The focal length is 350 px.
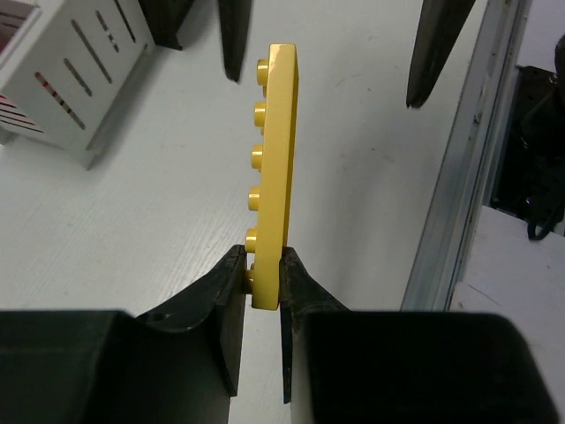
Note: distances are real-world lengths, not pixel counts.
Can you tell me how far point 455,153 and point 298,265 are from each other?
1.146 feet

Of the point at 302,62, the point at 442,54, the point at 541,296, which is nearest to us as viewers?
the point at 442,54

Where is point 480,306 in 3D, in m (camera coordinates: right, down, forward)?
(0.198, 0.088, 0.331)

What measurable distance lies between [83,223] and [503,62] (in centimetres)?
54.2

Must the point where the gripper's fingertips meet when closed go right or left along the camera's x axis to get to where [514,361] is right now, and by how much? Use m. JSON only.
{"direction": "right", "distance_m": 0.028}

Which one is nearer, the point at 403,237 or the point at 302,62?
the point at 403,237

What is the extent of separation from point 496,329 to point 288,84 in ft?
0.358

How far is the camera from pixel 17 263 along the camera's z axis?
1.130 ft

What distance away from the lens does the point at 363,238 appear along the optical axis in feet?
1.169

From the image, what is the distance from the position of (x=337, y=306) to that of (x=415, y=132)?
0.370m

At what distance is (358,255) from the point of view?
350 mm

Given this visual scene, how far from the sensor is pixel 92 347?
32 millimetres

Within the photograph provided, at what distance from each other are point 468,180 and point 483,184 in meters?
0.015

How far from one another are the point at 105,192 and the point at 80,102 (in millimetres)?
93

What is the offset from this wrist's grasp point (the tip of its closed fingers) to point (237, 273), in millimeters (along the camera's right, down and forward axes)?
(-7, 1, -40)

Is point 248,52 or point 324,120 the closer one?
point 324,120

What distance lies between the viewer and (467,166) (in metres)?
0.388

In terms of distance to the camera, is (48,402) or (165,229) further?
(165,229)

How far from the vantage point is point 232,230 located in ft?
1.175

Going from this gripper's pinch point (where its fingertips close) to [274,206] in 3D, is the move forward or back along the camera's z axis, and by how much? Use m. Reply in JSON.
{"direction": "back", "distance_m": 0.021}

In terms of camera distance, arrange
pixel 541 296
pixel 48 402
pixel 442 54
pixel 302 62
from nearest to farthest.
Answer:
pixel 48 402 → pixel 442 54 → pixel 541 296 → pixel 302 62

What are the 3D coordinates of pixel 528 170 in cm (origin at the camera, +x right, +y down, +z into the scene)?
(27.6, -4.9, 37.4)

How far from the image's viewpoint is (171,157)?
0.387m

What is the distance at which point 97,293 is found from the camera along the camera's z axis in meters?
0.335

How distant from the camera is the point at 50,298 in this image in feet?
1.092

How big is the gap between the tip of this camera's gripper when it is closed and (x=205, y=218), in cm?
22.4

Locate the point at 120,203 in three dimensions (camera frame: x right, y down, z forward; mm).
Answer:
(-166, -12, 368)
